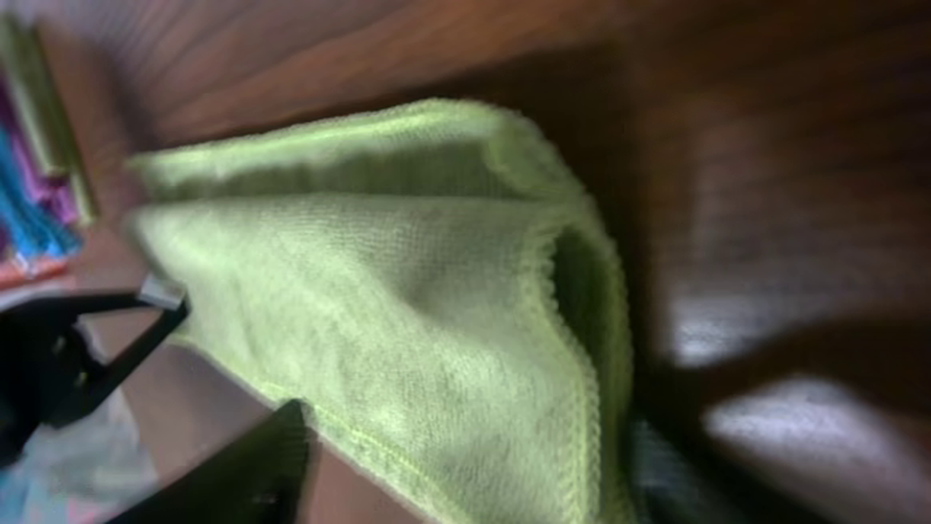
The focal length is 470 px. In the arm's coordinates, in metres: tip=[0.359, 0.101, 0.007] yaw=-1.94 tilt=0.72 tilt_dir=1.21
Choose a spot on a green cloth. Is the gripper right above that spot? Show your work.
Green cloth: at (383, 242)
Where the gripper would land: (486, 410)
Gap right in the image ≈ -0.028 m
Gap up in the image ≈ 0.031 m
Image right, in the arm's axes = (cos(yaw), sin(yaw)) = (cos(-1.94), sin(-1.94)) = (-0.361, -0.933)
Image up, in the arm's axes = (-sin(yaw), cos(yaw)) = (0.933, -0.361)
Move = gap right * image right + gap up * image up = -0.028 * (-0.361, -0.933) + 0.031 * (0.933, -0.361) = (0.039, 0.015) m
New position = tip + move = (0.359, 0.101) + (0.039, 0.015) = (0.398, 0.116) m
Distance to move = sqrt(0.039^2 + 0.015^2) = 0.042 m
Lined up (within 0.02 m)? 0.042 >= 0.02, so no
